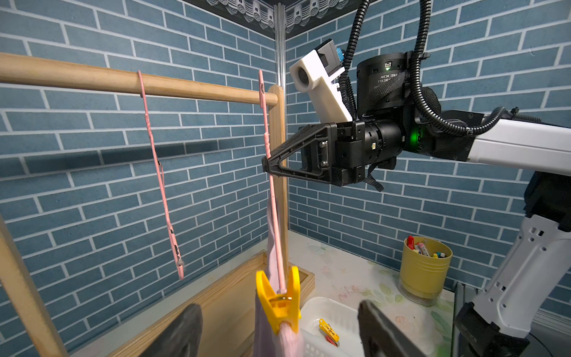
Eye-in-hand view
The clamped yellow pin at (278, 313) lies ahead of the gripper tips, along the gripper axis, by 2.9 centimeters.
